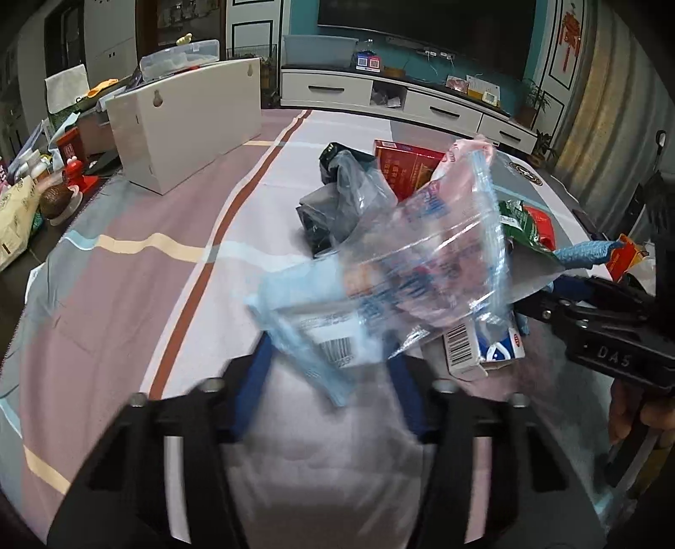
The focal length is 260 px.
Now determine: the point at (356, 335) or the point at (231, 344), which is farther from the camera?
The point at (231, 344)
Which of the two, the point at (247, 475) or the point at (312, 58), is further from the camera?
The point at (312, 58)
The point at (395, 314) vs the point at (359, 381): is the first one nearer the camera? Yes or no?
Yes
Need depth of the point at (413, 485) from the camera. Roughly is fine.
4 inches
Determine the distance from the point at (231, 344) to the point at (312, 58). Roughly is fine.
73 inches
